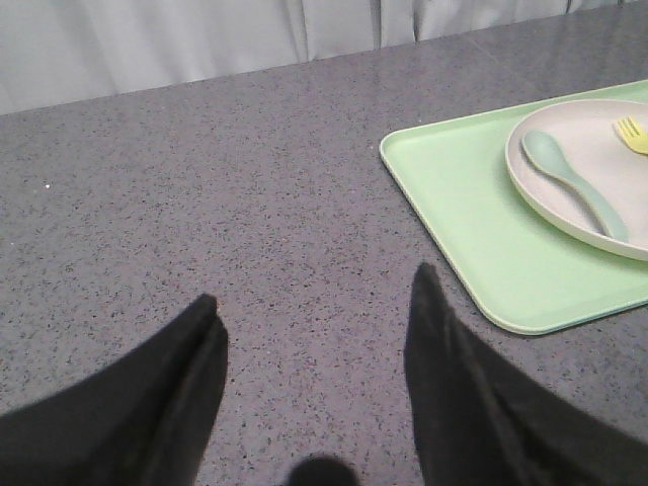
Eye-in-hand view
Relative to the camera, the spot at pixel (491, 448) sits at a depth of eight centimetres.
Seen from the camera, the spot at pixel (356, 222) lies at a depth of forty-five centimetres.
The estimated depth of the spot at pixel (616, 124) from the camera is fifty-two centimetres.
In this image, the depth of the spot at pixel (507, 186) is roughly forty-seven centimetres.
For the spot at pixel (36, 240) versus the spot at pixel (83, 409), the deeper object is the spot at pixel (36, 240).
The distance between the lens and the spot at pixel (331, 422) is thirty-one centimetres.
